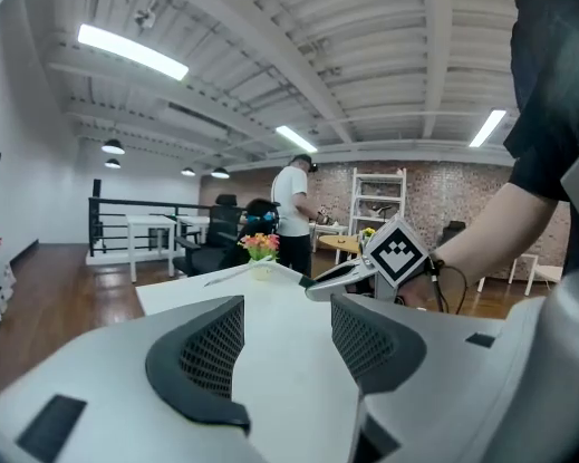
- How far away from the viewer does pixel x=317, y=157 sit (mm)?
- 3987 mm
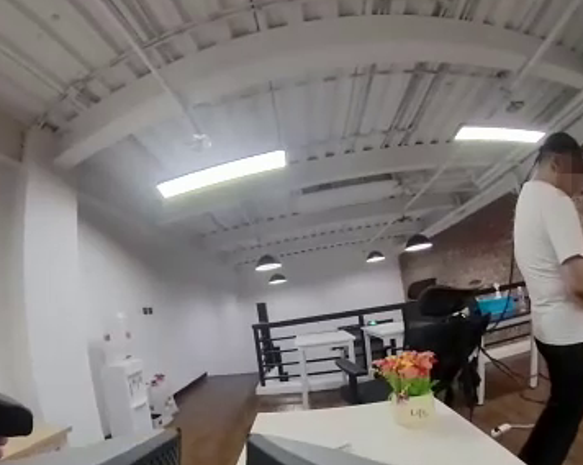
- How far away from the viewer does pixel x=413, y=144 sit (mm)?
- 3448 mm
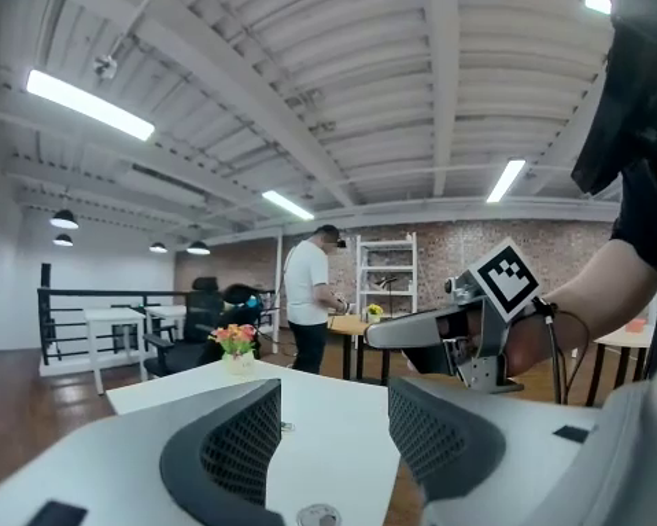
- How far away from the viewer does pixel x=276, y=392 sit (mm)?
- 88 mm
